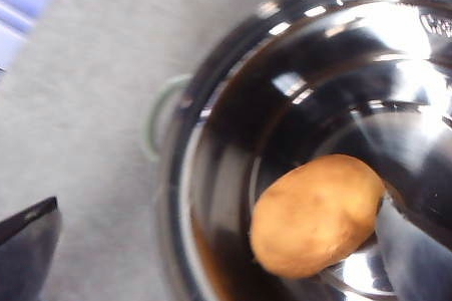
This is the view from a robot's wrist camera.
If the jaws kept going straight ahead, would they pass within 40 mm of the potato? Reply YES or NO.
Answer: NO
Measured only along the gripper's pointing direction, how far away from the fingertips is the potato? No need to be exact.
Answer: 105 mm forward.
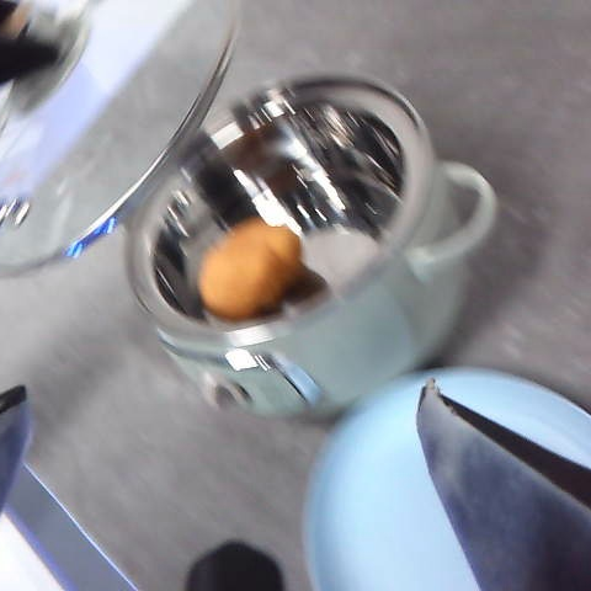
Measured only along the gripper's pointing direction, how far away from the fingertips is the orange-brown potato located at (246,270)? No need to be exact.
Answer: 279 mm forward.
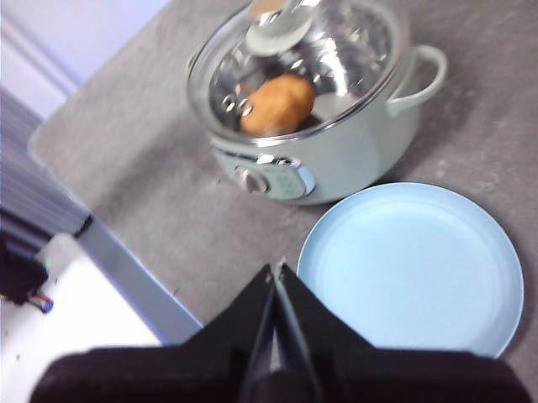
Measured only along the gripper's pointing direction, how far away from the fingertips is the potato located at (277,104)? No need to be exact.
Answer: 312 mm forward.
